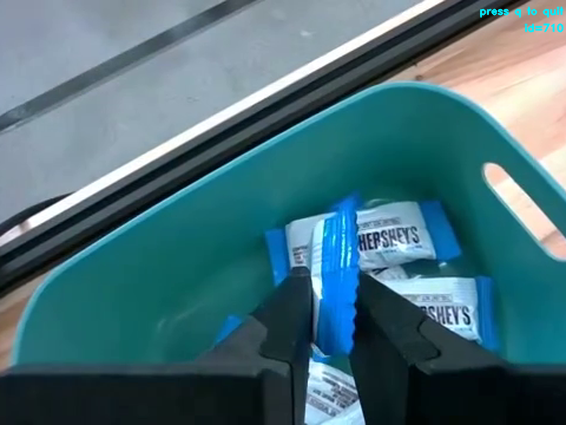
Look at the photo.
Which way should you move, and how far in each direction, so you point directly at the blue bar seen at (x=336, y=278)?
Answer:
Relative to where the gripper currently aims, the blue bar seen at (x=336, y=278) lies 0.0 cm right and 1.2 cm up.
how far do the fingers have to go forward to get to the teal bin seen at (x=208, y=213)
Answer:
In the pointing direction, the distance still to close between the jaws and the teal bin seen at (x=208, y=213) is 6.2 cm.
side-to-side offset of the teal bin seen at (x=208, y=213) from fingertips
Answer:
The sideways correction needed to align the end effector with the teal bin seen at (x=208, y=213) is 4.7 cm left.
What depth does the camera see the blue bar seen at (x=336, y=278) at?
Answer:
From the look of it, the blue bar seen at (x=336, y=278) is 8.7 cm from the camera.
